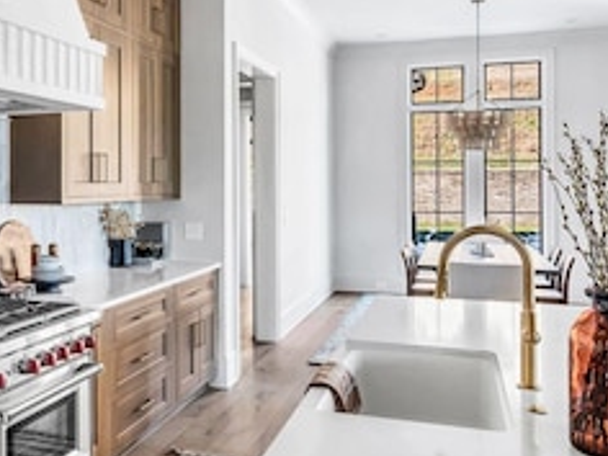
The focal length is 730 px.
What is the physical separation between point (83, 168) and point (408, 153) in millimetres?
6022

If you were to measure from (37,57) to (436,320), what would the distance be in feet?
5.58

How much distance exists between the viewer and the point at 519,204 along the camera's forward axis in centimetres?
896

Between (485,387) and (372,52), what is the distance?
747cm

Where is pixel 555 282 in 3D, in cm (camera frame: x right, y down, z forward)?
(197, 42, 640)

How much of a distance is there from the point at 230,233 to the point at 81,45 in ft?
7.39

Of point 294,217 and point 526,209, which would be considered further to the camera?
point 526,209

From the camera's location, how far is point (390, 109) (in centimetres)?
914

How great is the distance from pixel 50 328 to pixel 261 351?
338 cm

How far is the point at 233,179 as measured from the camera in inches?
200

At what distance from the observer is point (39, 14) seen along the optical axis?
257cm

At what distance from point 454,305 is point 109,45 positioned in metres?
2.24

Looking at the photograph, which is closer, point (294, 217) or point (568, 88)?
point (294, 217)

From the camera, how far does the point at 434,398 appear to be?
7.39ft

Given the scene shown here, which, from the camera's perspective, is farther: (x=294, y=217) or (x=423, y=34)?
(x=423, y=34)

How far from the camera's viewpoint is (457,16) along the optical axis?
770 cm

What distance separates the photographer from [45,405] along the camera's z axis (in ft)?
8.62

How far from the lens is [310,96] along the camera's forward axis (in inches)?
308

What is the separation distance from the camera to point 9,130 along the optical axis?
3.38 metres

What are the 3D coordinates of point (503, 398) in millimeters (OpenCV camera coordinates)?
(446, 393, 1830)

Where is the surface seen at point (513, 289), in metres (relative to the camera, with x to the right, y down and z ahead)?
(1.41, 0.42, 5.46)
